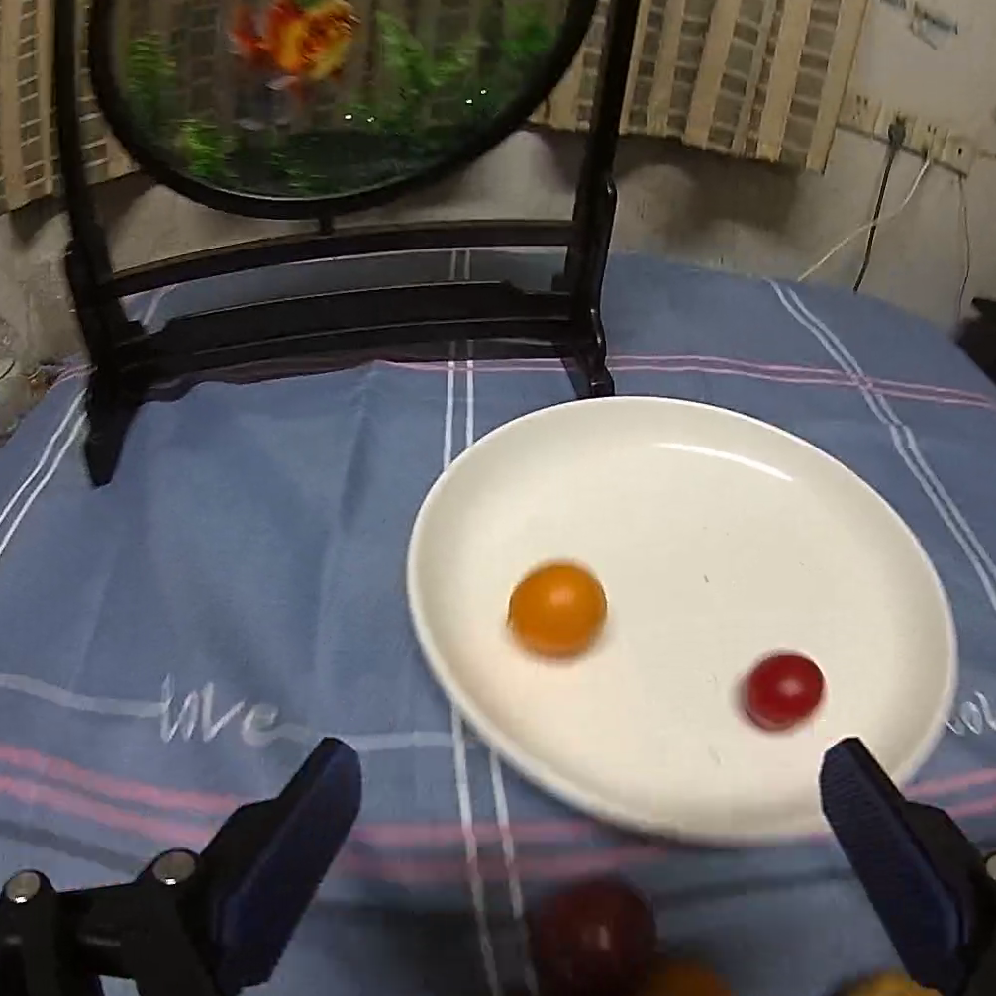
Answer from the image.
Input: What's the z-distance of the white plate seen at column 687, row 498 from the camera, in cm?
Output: 33.0
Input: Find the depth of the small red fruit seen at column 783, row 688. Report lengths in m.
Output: 0.229
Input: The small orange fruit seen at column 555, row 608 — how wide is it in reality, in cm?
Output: 3.9
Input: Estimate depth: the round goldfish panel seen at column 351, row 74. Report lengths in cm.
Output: 23.6
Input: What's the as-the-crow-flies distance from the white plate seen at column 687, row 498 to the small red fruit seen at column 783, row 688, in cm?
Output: 13.5
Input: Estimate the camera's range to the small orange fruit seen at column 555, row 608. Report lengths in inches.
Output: 9.3
